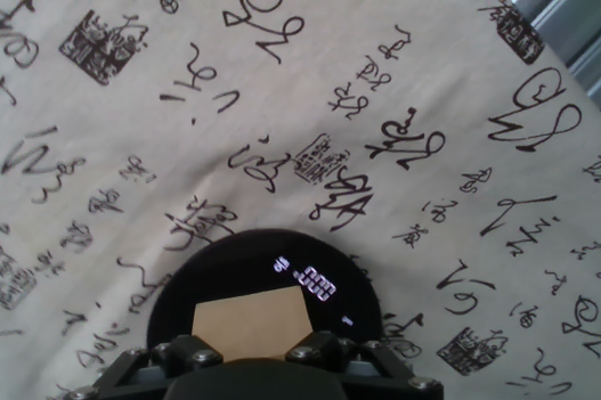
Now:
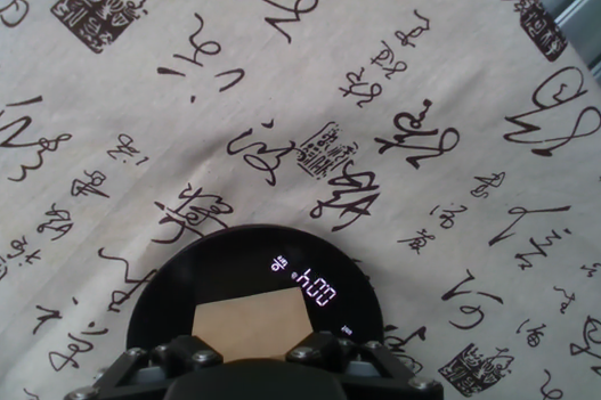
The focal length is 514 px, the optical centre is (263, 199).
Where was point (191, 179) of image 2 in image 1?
[196, 192]
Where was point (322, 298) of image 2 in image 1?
[323, 293]
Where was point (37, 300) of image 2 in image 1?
[64, 306]
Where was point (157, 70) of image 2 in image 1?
[160, 96]
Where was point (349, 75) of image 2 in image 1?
[337, 90]
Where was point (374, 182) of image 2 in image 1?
[367, 184]
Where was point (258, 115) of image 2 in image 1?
[254, 132]
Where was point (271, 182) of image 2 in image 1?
[271, 190]
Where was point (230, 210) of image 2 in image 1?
[235, 217]
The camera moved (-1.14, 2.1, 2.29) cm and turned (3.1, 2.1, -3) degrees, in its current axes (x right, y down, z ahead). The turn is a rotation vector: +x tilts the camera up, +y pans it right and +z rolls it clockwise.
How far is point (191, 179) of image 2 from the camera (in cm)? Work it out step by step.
Match in image 1: (196, 192)
Lens distortion: small
Corrected for the turn = (196, 192) rotated by (-3.1, -2.1, 3) degrees = (176, 216)
Shift in y = 216 − 179 = 37 px
Pixels from centre = 216 − 199 = 17 px
Depth = (focal length × move down − pixels from centre × move ahead) / shift = (514 × 2.1 − 17 × 2.29) / 37 = (1079.4 − 38.93) / 37 = 1040.47 / 37 = 28.1 cm
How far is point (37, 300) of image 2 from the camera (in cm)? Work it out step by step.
Match in image 1: (64, 306)
Lens distortion: small
Corrected for the turn = (64, 306) rotated by (-3.1, -2.1, 3) degrees = (33, 326)
Shift in y = 326 − 300 = 26 px
Pixels from centre = 326 − 199 = 127 px
Depth = (focal length × move down − pixels from centre × move ahead) / shift = (514 × 2.1 − 127 × 2.29) / 26 = (1079.4 − 290.83) / 26 = 788.57 / 26 = 30.3 cm
